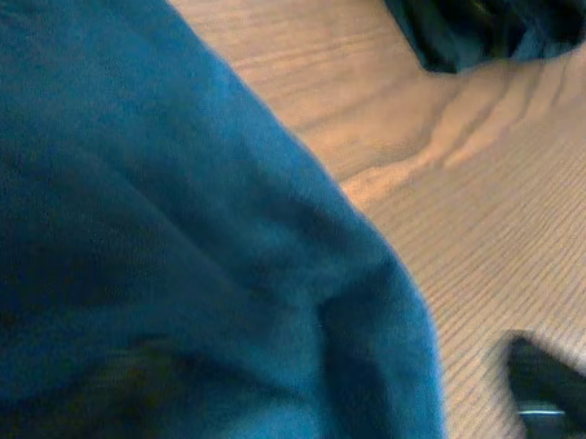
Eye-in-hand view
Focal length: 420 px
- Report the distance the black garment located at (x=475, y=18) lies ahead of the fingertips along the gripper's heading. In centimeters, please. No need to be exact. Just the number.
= 20
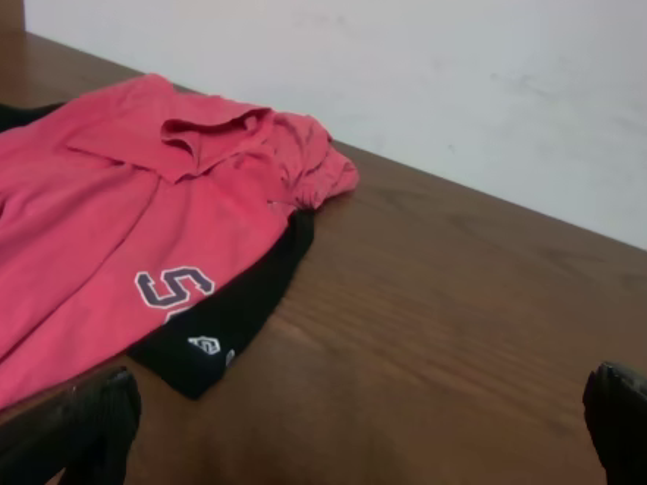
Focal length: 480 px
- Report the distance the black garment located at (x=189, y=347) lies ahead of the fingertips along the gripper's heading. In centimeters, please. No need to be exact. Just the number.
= 15
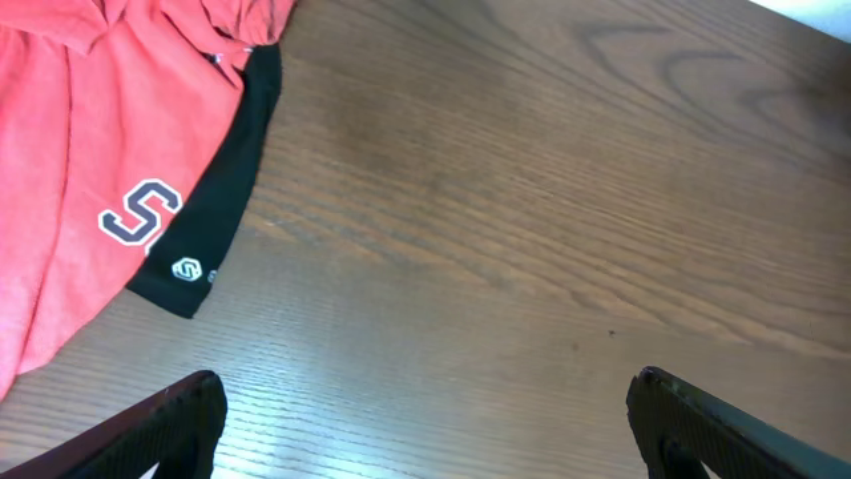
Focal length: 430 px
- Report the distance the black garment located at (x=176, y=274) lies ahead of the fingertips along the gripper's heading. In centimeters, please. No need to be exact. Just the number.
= 20
